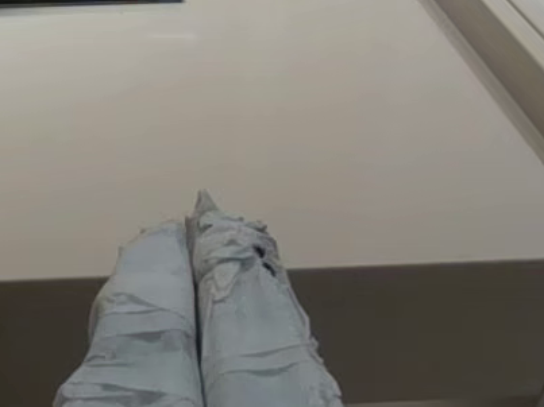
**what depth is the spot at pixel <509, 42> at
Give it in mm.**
It's 511 mm away.

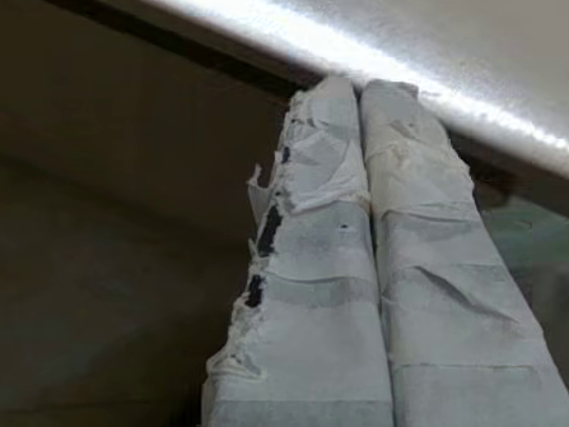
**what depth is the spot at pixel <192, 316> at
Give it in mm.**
It's 1030 mm away.

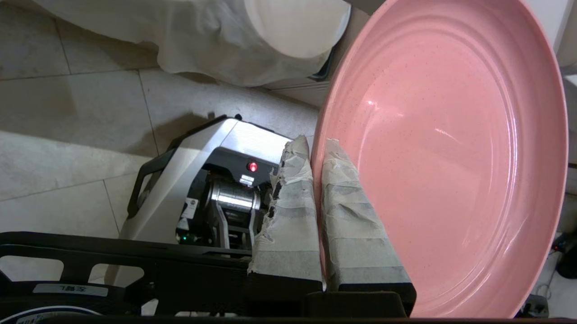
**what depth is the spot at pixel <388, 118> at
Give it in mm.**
It's 163 mm away.

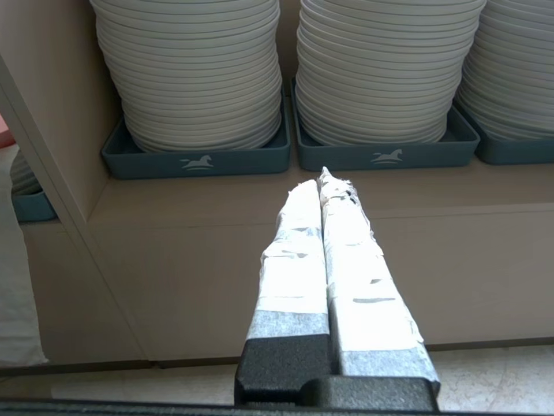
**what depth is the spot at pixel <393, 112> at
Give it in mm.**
It's 478 mm away.

